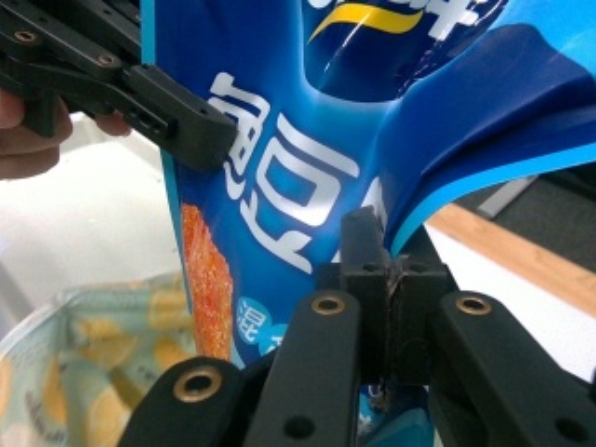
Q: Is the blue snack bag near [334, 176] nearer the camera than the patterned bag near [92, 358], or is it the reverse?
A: the blue snack bag
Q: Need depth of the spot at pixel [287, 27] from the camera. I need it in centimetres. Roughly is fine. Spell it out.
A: eleven centimetres
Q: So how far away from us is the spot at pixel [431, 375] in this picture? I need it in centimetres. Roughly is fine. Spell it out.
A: eight centimetres
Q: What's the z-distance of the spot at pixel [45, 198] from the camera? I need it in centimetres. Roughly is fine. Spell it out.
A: forty-eight centimetres
